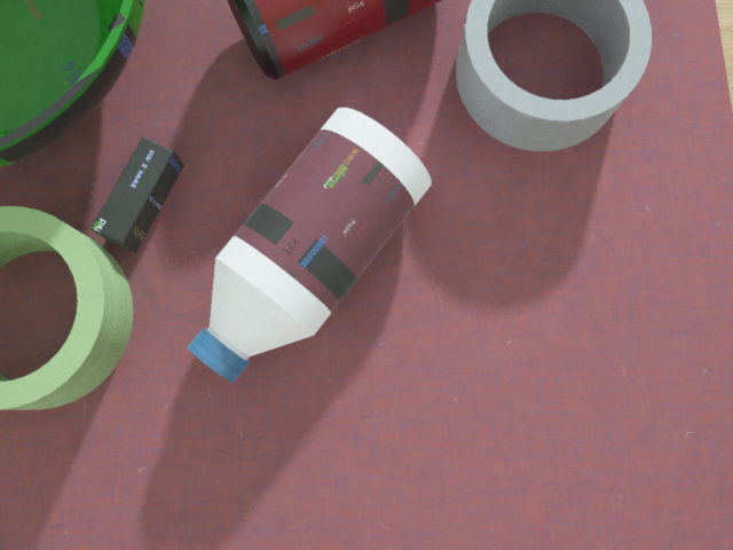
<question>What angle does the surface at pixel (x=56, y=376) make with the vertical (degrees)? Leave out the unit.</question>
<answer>90</answer>
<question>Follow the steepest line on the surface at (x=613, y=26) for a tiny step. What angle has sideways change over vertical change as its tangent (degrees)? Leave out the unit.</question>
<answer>0</answer>
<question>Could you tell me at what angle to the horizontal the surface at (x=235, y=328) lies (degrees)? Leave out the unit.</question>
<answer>34</answer>
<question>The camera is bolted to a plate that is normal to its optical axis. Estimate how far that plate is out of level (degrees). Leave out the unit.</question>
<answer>10</answer>
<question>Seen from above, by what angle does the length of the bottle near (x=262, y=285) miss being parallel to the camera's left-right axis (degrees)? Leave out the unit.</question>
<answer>52</answer>
